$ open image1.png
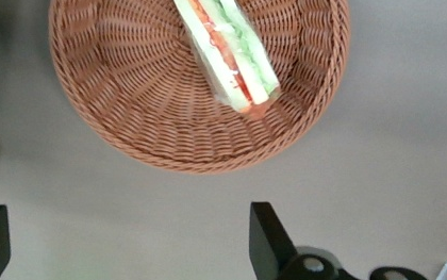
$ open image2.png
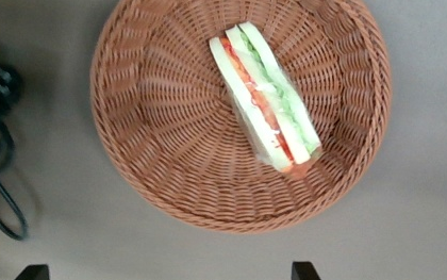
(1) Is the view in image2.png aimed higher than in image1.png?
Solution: Yes.
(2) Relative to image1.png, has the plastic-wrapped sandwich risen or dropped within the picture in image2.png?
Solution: Dropped.
